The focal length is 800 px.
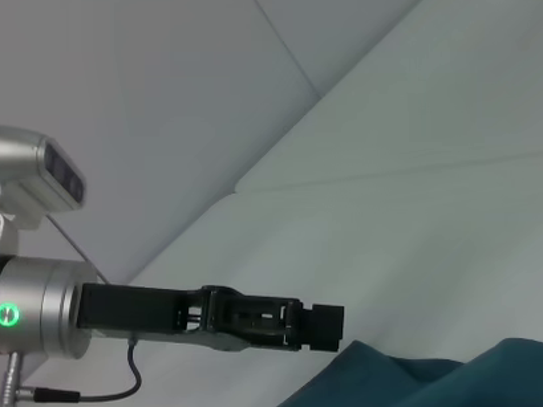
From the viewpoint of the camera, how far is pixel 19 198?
50.5 centimetres

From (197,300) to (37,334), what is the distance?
90mm

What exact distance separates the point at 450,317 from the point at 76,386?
43.8 centimetres

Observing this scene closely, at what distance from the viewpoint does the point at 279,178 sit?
929mm

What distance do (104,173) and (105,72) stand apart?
4.63 inches

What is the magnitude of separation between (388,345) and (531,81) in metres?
0.323

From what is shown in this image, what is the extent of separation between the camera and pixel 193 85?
1.009m

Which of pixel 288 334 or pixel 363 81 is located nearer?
pixel 288 334

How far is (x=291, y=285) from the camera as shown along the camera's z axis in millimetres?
673

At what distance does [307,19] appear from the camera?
42.86 inches

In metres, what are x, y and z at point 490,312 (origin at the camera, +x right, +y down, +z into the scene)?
(0.129, 0.064, 0.467)

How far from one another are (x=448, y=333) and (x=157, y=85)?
0.606 metres

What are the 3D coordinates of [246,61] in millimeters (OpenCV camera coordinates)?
(-32, -184, 1045)

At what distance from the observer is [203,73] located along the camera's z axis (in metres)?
1.016

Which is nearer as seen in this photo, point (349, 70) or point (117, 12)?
point (117, 12)

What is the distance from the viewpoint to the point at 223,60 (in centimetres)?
102.9

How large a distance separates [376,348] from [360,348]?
34mm

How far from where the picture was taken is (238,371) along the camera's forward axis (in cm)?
60.6

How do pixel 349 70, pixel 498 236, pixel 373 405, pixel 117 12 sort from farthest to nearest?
pixel 349 70
pixel 117 12
pixel 498 236
pixel 373 405

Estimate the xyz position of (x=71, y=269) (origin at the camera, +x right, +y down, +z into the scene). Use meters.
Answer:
(-0.115, 0.038, 0.474)

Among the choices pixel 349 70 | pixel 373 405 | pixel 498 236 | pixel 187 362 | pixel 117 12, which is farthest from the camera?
pixel 349 70

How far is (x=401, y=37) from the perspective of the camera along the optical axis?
109.9 centimetres

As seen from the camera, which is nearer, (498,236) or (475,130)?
(498,236)
